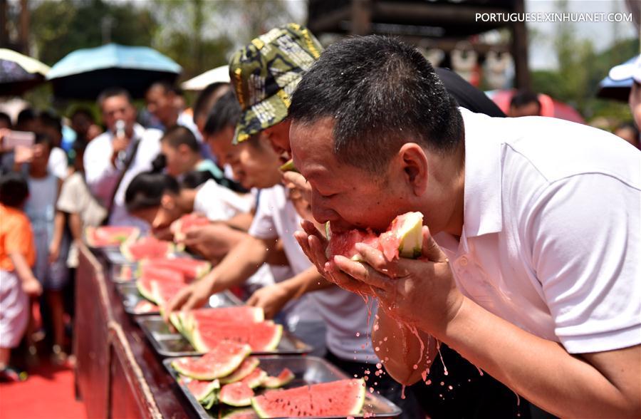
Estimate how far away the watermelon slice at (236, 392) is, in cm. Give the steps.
Edge pixels: (218, 394), (254, 394)
Actual size ≈ 12.6 cm
Apparent size = 254 - 218 = 36 px
Focal length ≈ 730 px
Distance from the camera = focal length * actual size / apparent size = 730 * 12.6 / 36 = 255.5 cm
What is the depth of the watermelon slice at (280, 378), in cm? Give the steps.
Edge pixels: (262, 386), (293, 373)
Actual size ≈ 13.1 cm
Apparent size = sqrt((293 - 262)^2 + (386 - 373)^2) = 34 px
Distance from the camera = focal length * actual size / apparent size = 730 * 13.1 / 34 = 281.3 cm
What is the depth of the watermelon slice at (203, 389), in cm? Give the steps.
Edge pixels: (183, 382), (219, 381)
Actual size ≈ 12.7 cm
Apparent size = sqrt((219 - 183)^2 + (382 - 381)^2) = 36 px
Distance from the camera = focal length * actual size / apparent size = 730 * 12.7 / 36 = 257.5 cm
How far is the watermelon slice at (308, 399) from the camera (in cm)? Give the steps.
Edge pixels: (251, 402), (365, 396)
Actual size ≈ 37.6 cm
Apparent size = sqrt((365 - 251)^2 + (402 - 396)^2) = 114 px
Distance from the camera = focal length * actual size / apparent size = 730 * 37.6 / 114 = 240.8 cm
